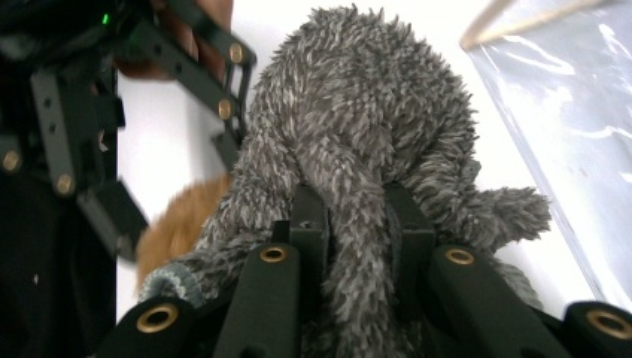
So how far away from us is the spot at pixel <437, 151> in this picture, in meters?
0.105m
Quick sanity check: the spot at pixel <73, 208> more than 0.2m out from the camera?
Yes
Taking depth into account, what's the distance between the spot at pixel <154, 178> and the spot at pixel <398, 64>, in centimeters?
21.8cm
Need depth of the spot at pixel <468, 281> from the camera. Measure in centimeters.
6.1cm
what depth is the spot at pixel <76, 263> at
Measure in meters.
0.286m
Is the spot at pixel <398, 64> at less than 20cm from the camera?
Yes
